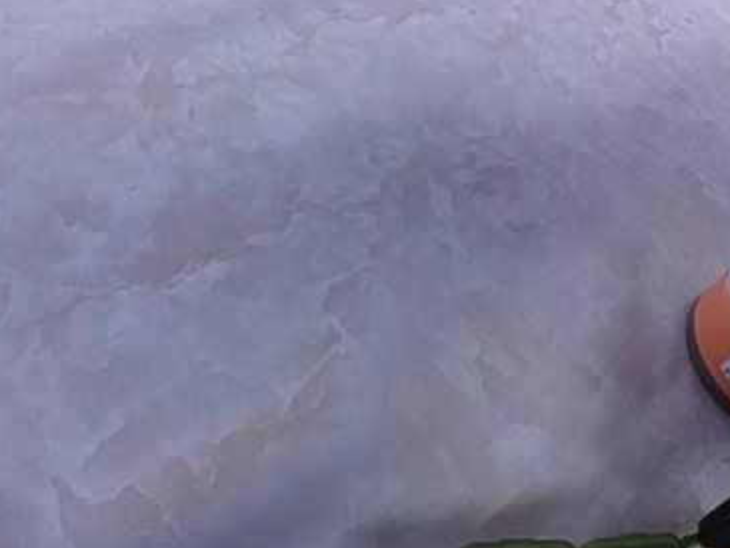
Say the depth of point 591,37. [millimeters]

300 millimeters.

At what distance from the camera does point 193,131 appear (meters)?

0.204 meters.

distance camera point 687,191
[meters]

0.257 meters.

